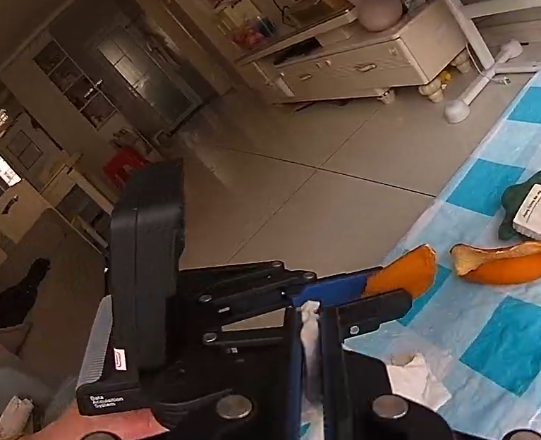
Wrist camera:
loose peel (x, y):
506,263
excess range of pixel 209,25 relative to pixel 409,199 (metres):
2.73
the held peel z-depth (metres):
0.23
